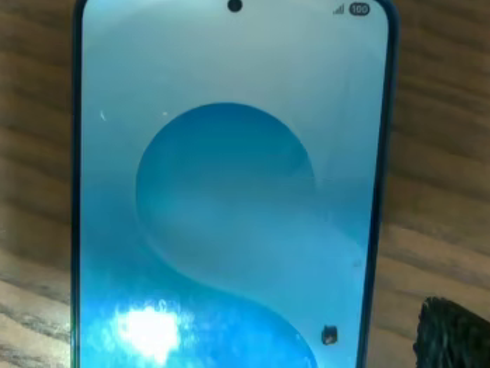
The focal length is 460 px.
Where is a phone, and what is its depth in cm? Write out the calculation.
Pixel: (235, 70)
Edge pixels: (74, 194), (380, 203)
Apparent size = √((380 − 74)² + (203 − 194)²) = 306 px
Real size ≈ 7.4 cm
Distance from the camera = focal length × real size / apparent size = 460 × 7.4 / 306 = 11.1 cm
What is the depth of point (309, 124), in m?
0.107
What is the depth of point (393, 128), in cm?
11.7
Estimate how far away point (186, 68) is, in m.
0.106
